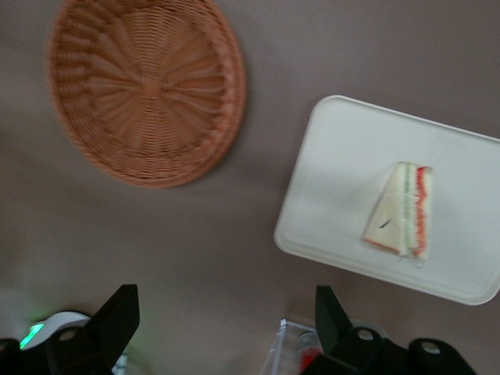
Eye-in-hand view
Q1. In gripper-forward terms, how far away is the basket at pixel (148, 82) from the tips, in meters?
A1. 0.329

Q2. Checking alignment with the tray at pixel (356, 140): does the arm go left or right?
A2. right

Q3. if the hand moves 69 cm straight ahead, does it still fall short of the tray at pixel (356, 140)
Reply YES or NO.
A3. NO.

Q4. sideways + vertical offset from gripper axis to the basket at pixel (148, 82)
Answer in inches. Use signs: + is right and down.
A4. [-5.6, -6.6]

